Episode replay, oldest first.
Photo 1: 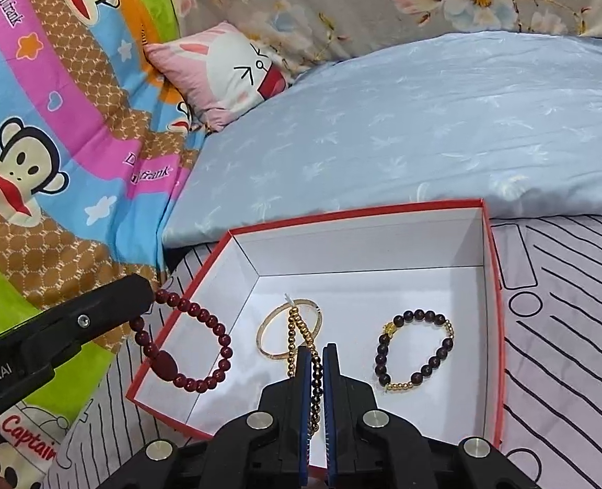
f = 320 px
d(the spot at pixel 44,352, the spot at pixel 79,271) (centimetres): 40
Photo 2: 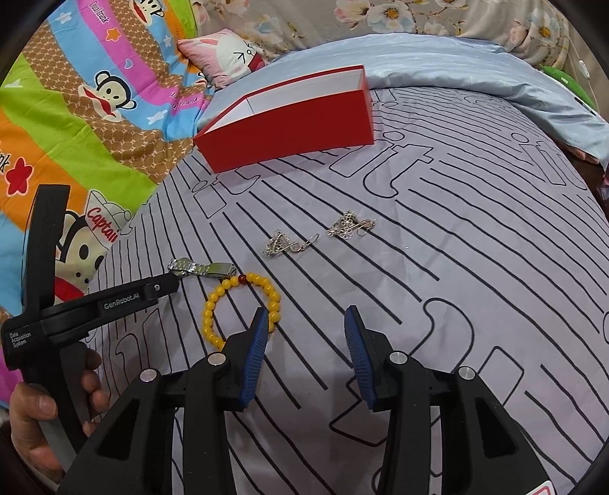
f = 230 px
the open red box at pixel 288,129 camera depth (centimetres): 24
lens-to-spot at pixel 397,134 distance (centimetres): 23
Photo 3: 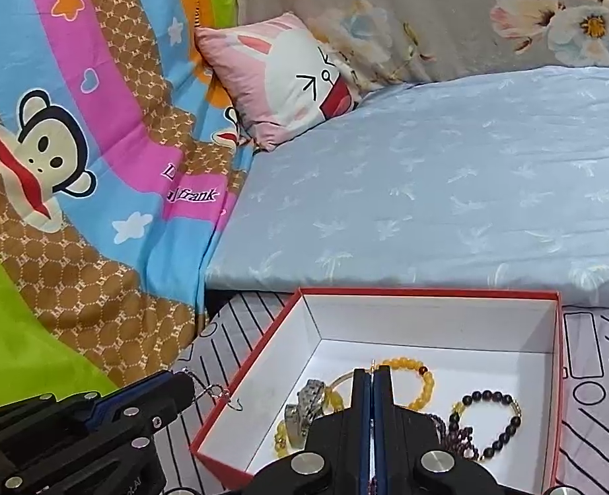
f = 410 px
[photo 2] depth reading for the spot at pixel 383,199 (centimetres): 18
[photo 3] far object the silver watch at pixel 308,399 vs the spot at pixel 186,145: spot at pixel 186,145
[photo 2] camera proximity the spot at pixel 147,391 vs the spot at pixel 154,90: spot at pixel 147,391
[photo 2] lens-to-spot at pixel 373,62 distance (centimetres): 41
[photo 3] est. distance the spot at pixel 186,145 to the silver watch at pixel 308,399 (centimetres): 56
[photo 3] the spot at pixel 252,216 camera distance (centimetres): 62
